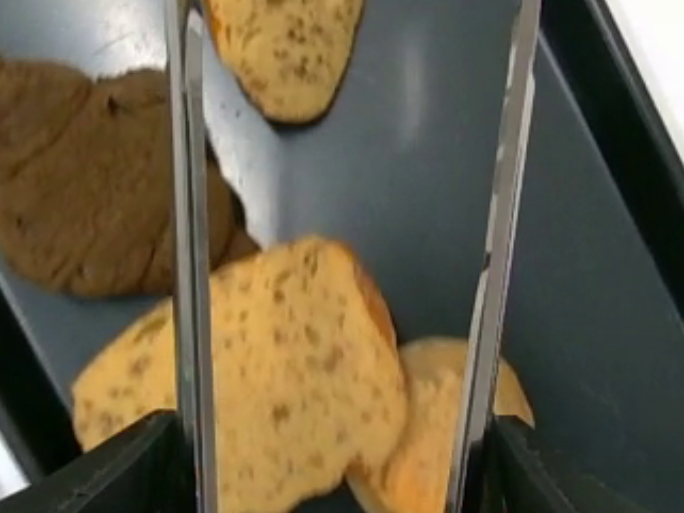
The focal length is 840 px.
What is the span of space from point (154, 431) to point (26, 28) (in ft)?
0.685

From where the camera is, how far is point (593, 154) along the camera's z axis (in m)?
0.299

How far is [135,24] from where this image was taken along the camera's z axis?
0.972 feet

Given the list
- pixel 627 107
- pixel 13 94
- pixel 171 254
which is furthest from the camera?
pixel 627 107

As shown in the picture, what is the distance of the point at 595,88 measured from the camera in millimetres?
290

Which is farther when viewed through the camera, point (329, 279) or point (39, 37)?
point (39, 37)

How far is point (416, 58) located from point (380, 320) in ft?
0.346

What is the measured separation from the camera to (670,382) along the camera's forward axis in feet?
0.983

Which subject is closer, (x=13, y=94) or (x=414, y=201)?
(x=13, y=94)

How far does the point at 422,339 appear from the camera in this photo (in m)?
0.297

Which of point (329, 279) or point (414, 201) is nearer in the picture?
point (329, 279)

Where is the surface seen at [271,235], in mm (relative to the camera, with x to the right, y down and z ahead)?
(-24, -7, 296)

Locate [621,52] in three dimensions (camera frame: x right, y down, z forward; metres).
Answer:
(0.092, -0.067, 0.277)

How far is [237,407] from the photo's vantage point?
255mm

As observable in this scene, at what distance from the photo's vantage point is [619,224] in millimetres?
299

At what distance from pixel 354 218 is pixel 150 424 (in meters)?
0.170

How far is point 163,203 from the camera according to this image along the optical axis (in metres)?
0.254

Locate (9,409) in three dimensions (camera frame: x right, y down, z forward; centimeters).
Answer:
(-10.9, 5.1, 27.4)

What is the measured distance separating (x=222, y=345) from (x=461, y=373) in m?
0.074

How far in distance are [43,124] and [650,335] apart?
0.215m

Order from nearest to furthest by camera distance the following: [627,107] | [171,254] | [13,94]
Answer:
1. [13,94]
2. [171,254]
3. [627,107]

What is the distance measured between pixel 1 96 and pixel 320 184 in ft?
0.353

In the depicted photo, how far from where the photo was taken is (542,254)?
0.299 m
